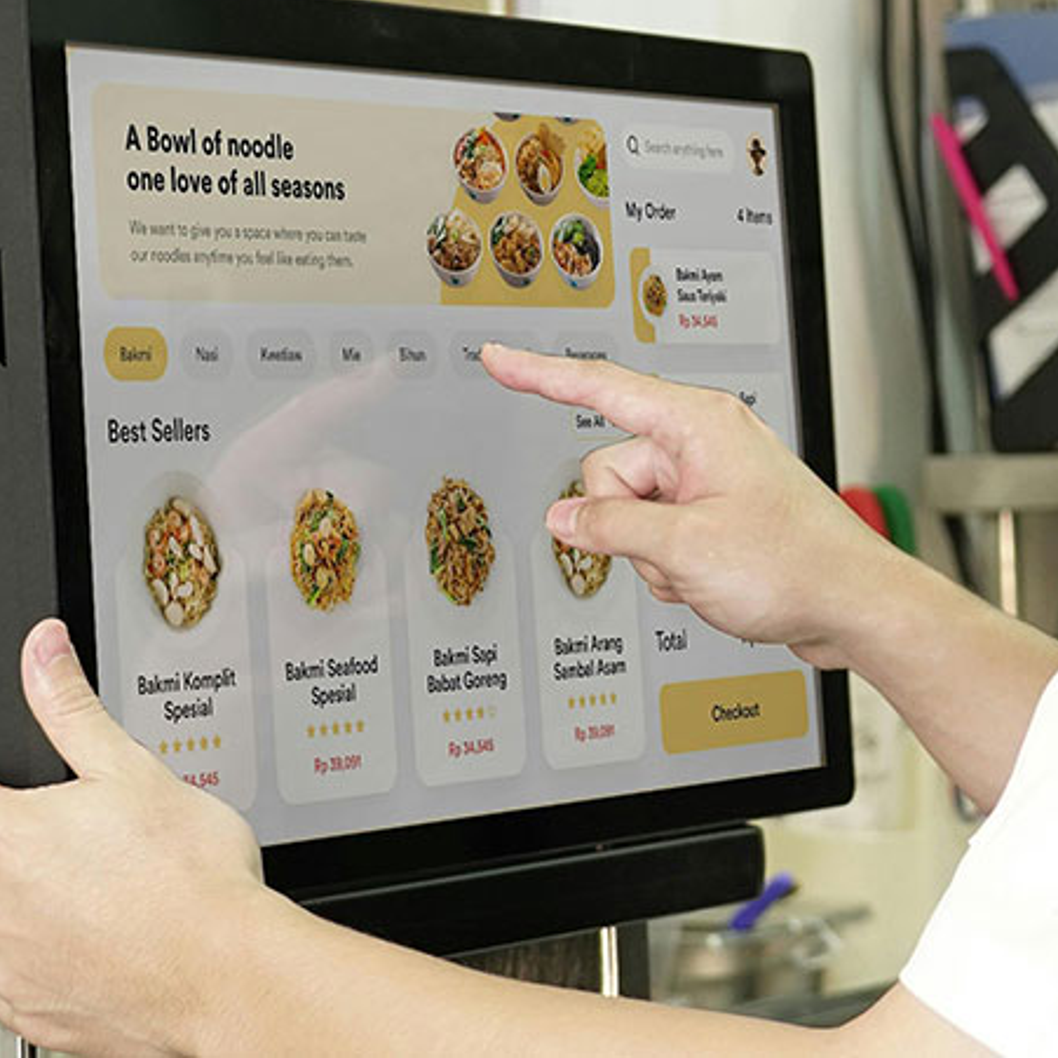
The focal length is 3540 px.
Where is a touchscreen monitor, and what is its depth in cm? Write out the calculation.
Position in the image: (390, 439)
Edge pixels: (327, 66), (489, 812)
Apparent size = √((489 - 327)² + (812 - 66)²) = 763 px
Real size ≈ 27.0 cm
Depth = focal length × real size / apparent size = 3540 × 27.0 / 763 = 125.3 cm
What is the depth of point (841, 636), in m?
1.346
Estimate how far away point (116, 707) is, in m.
1.186
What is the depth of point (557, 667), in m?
1.292
